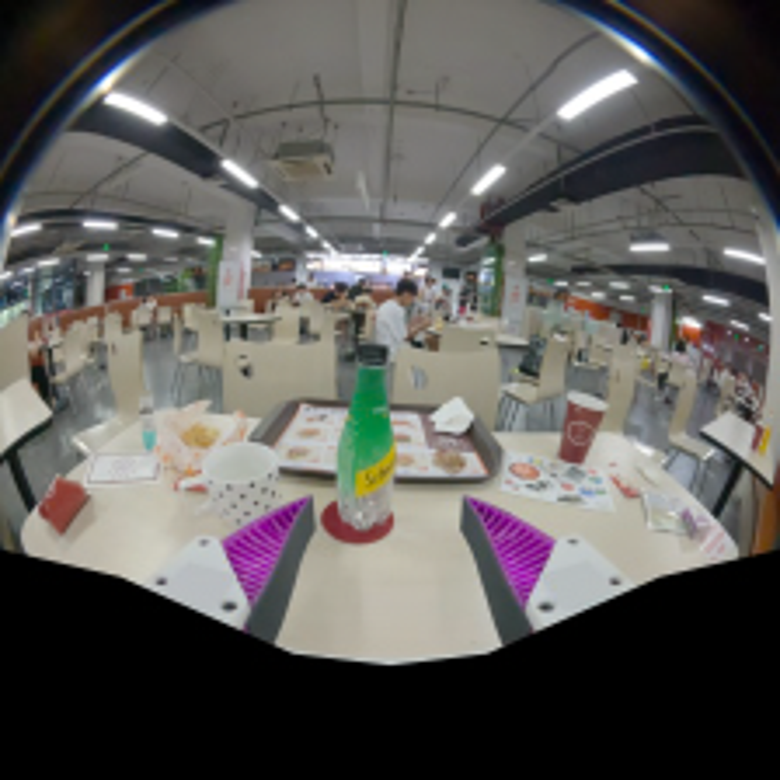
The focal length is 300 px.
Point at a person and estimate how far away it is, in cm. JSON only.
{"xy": [391, 325], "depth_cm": 252.5}
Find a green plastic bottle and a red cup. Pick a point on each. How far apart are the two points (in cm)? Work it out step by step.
Green plastic bottle: pixel (367, 437), depth ≈ 27.4 cm
Red cup: pixel (579, 433), depth ≈ 48.8 cm
Difference across the image ≈ 37.7 cm
Depth difference = 48.8 - 27.4 = 21.4 cm
Total distance = sqrt(difference across the image^2 + depth difference^2) = sqrt(37.7^2 + 21.4^2) = 43.4 cm
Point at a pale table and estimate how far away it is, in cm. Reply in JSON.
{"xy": [391, 586], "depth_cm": 25.4}
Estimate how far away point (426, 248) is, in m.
7.05
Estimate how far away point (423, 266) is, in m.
7.19
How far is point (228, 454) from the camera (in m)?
0.33
